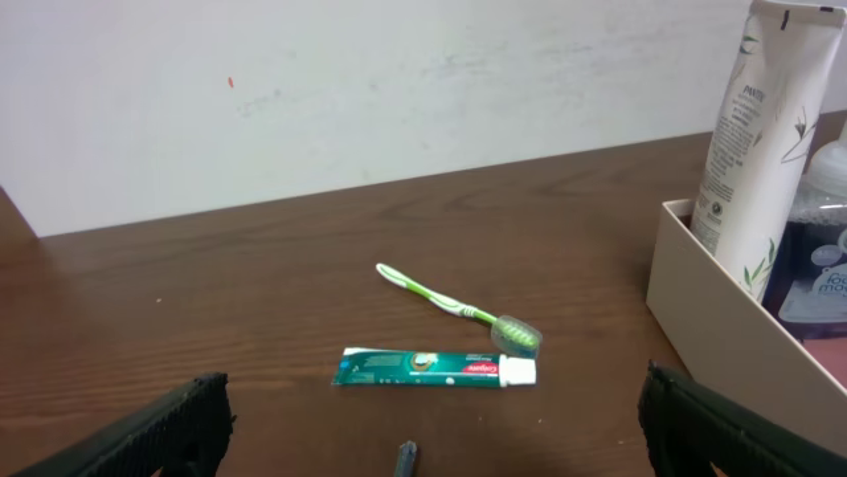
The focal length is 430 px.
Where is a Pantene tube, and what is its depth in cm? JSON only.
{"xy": [792, 32], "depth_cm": 19.9}
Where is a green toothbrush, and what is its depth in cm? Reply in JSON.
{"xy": [516, 337], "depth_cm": 30.7}
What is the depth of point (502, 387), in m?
0.295
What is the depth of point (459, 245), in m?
0.453
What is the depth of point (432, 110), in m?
0.572
